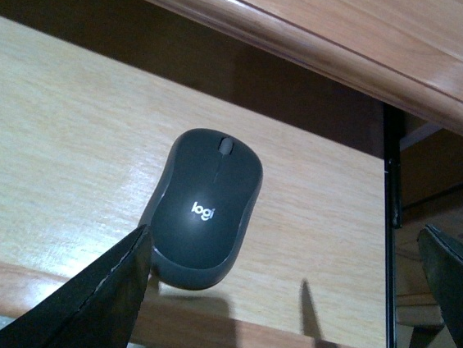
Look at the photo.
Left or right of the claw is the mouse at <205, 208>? Left.
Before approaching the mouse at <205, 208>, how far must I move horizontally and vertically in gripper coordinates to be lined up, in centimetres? Left 3.3 cm, down 3.1 cm.
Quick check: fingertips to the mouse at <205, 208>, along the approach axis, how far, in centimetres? 5.4 cm.
